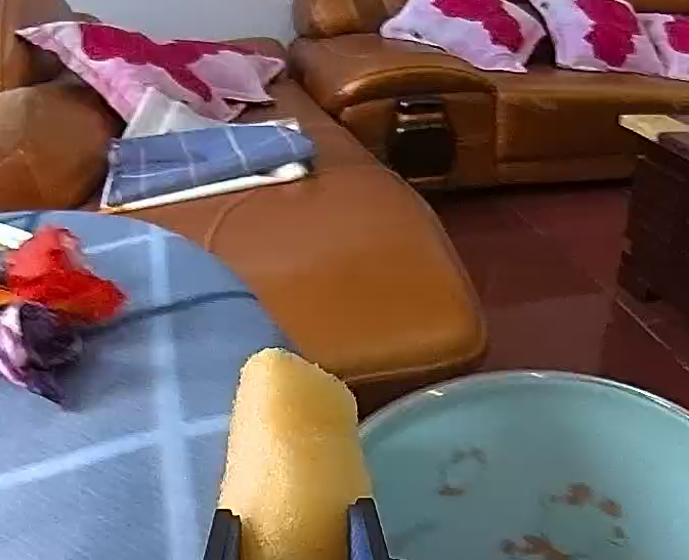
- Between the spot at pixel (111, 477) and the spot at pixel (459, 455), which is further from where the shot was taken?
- The spot at pixel (459, 455)
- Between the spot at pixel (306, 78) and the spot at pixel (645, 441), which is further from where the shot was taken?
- The spot at pixel (306, 78)
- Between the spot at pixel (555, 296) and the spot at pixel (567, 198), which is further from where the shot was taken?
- The spot at pixel (567, 198)
